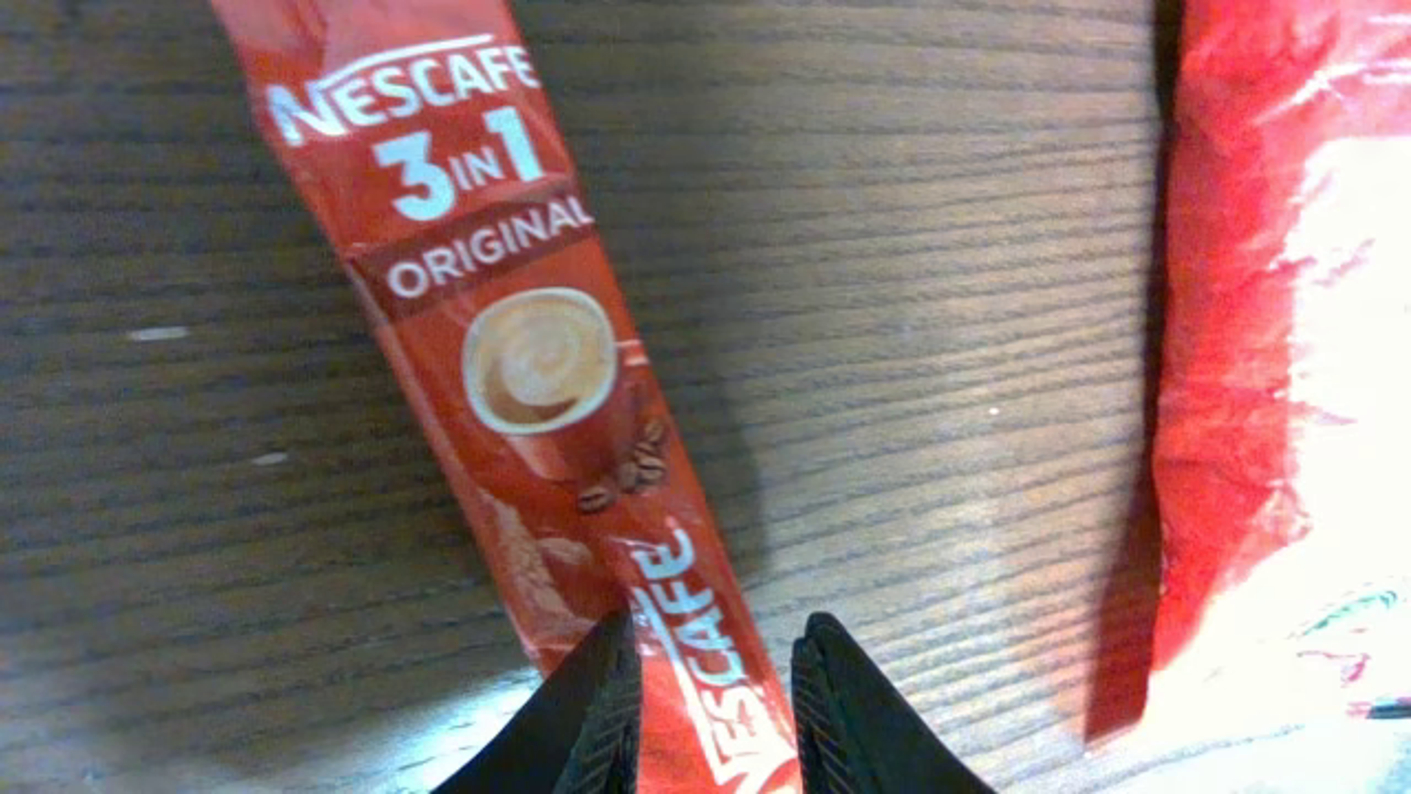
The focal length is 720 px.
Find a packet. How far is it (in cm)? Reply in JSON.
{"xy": [404, 117], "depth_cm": 7.3}
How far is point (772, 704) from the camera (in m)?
0.097
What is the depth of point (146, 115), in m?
0.076
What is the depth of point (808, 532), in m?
0.112
